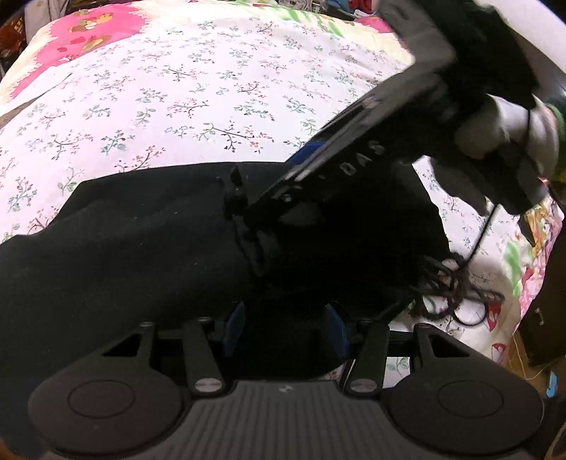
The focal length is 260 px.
How far does the camera sit from the surface at (x=406, y=310), in centimeters?
20.0 cm
Estimate the camera's range to the surface at (x=435, y=191). Answer in centimeters.
32.0 cm
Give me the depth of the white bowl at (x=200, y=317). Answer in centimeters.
I'd need a view that shows the white bowl, and this one doesn't.
